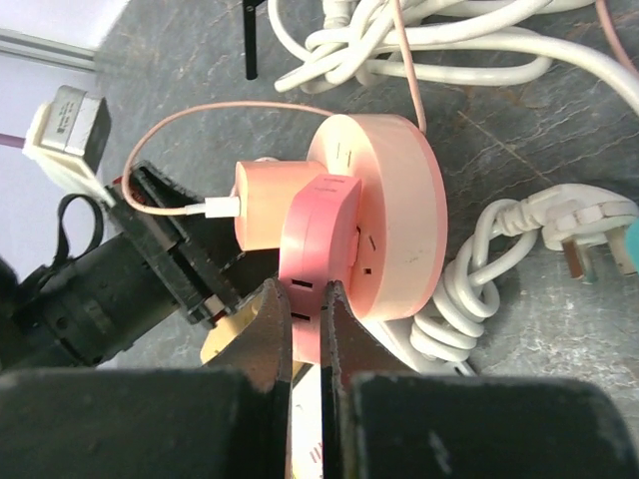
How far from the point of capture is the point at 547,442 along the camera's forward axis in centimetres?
3.1

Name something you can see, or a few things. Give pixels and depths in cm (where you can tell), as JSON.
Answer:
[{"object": "round socket", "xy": [397, 215], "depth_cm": 16.7}, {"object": "cables", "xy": [452, 45]}, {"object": "pink plug", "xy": [320, 235], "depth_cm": 13.7}]

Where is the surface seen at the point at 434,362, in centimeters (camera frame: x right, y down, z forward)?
(5.9, 6.3, 22.0)

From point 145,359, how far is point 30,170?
370 millimetres

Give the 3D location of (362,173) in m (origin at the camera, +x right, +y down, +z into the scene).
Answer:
(0.018, -0.028, 0.180)

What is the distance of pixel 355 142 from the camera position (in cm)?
18.3

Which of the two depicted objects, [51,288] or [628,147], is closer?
[628,147]

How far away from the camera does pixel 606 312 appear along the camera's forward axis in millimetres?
180

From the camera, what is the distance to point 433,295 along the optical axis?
20.4 cm

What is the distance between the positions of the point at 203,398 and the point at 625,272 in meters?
0.19

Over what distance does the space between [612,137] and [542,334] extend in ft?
0.30

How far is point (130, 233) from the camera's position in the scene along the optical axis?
0.22 meters

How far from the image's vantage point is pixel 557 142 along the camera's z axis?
19.2 cm

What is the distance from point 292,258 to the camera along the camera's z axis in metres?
0.14

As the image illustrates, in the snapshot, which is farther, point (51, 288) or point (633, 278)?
point (51, 288)

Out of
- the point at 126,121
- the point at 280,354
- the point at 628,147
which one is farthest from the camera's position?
the point at 126,121

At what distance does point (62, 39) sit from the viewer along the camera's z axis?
2.236ft

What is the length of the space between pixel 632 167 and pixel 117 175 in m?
0.62
